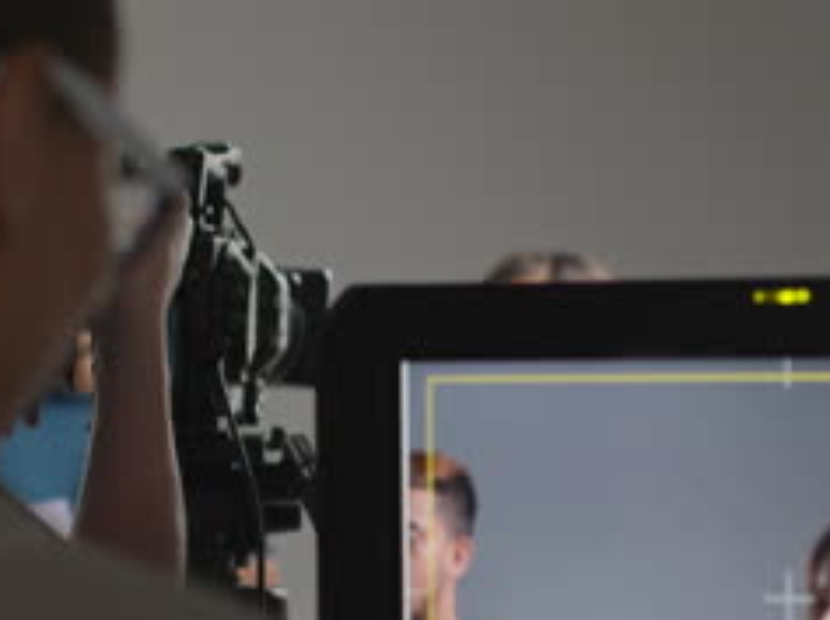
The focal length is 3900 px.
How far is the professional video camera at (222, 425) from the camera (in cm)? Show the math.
Edges: (237, 148), (237, 592)
Actual size ≈ 25.8 cm
Apparent size = 592 - 148 = 444 px
Distance from the camera = focal length * actual size / apparent size = 3900 * 25.8 / 444 = 226.6 cm
